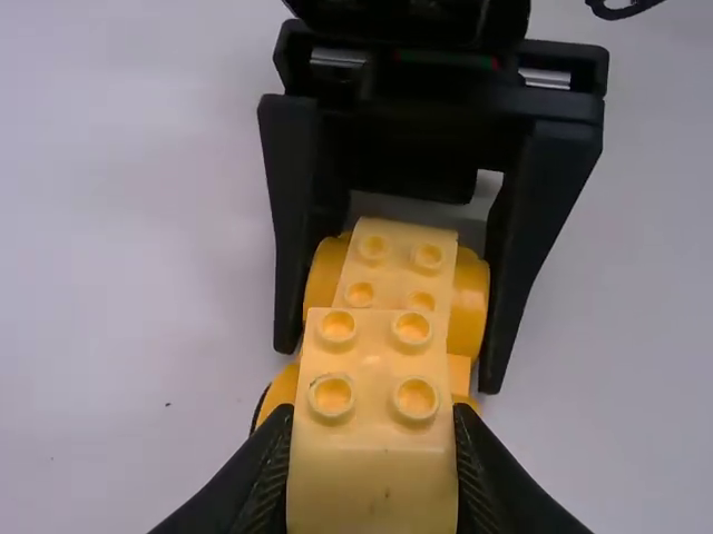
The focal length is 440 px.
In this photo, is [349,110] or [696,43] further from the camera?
[696,43]

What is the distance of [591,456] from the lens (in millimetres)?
136

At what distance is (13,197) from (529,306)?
22.7 centimetres

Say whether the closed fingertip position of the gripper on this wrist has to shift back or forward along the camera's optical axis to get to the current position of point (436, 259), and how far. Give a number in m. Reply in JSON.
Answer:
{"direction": "forward", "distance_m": 0.031}

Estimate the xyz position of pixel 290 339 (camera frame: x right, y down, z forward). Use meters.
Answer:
(-0.024, 0.022, 0.139)

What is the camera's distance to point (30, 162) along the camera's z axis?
206 mm

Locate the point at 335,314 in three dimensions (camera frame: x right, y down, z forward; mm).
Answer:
(-7, 10, 100)

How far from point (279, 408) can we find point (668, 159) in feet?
0.760

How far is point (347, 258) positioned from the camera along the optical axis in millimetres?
126

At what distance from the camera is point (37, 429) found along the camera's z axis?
0.448ft

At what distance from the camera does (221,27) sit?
28.2 cm

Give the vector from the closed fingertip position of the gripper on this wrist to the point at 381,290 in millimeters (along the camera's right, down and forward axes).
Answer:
(4, -29, 24)

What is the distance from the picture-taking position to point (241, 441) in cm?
13.7

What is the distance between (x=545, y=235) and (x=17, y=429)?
0.564 ft

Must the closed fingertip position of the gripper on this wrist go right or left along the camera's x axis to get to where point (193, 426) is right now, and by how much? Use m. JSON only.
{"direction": "left", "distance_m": 0.056}

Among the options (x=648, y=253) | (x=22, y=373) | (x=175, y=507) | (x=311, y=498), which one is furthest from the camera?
(x=648, y=253)

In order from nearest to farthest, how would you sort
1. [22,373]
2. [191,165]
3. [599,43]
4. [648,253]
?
[22,373] < [648,253] < [191,165] < [599,43]

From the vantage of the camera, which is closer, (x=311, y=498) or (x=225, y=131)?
(x=311, y=498)

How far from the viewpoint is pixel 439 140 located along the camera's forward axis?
14.0 centimetres

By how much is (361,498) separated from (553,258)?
0.136 metres

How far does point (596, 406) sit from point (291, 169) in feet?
0.415

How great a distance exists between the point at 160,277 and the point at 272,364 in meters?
0.060

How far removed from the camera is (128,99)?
9.26 inches

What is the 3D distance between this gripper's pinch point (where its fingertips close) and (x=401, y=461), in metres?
0.016

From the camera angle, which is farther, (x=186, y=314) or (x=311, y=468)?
(x=186, y=314)

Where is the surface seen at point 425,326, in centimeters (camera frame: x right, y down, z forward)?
(1.3, 1.3, 9.9)

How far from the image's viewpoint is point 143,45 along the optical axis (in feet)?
0.876
